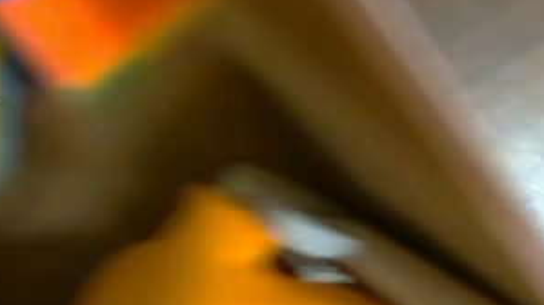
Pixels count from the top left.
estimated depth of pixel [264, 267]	15.0 cm
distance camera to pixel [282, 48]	15.9 cm
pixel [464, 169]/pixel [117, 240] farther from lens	pixel [117, 240]
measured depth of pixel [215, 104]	20.1 cm
